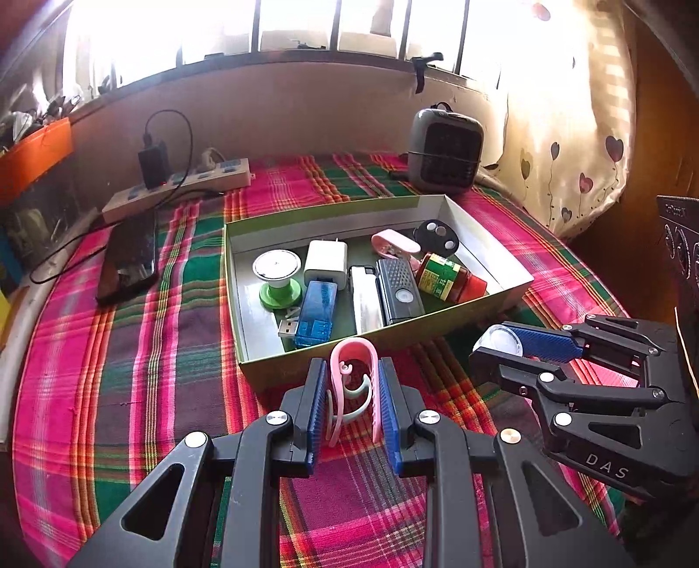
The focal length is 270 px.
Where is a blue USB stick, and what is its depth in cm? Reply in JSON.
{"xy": [316, 313], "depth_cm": 17.8}
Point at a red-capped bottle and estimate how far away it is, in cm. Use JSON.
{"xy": [450, 278], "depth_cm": 19.6}
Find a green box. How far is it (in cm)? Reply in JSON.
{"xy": [489, 310], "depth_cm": 19.9}
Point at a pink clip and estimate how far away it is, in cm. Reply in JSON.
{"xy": [337, 397], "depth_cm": 10.7}
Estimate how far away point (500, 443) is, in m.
0.061
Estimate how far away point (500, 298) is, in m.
0.191
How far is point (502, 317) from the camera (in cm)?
21.1
